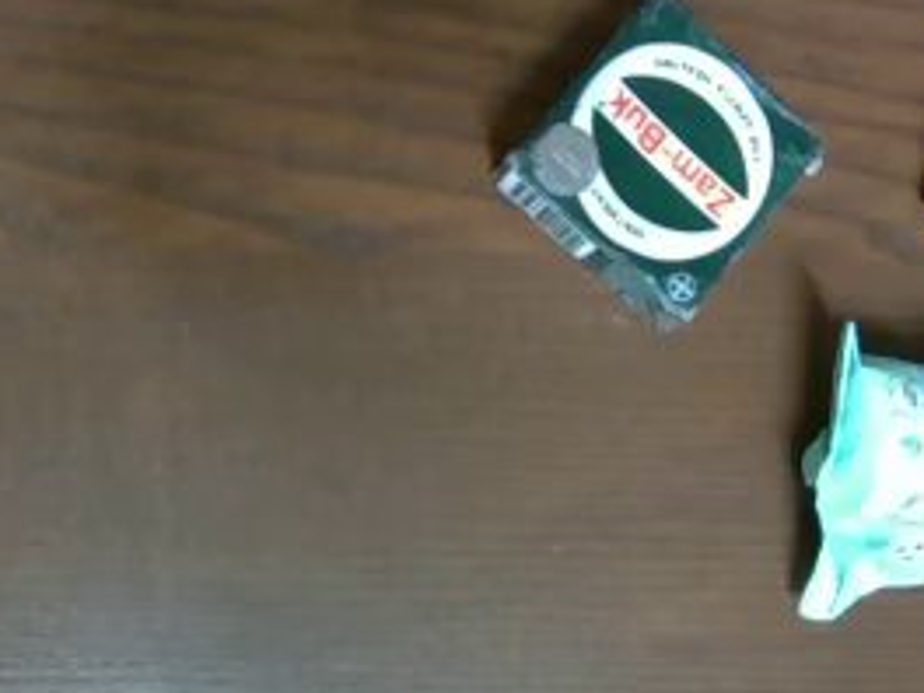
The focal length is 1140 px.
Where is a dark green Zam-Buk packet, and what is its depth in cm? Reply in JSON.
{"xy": [666, 155], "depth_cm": 29.7}
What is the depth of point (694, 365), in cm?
32.6
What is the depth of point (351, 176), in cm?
30.8
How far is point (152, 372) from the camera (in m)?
0.304
